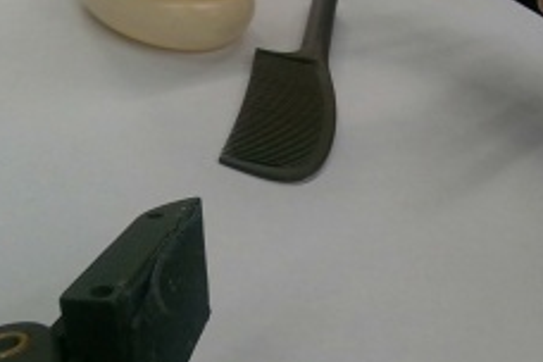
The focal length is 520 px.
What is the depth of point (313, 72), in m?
0.31
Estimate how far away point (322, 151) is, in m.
0.27
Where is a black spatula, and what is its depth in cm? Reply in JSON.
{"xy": [279, 144], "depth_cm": 25.9}
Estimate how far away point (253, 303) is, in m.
0.20
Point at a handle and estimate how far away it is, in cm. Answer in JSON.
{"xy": [317, 36], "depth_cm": 33.3}
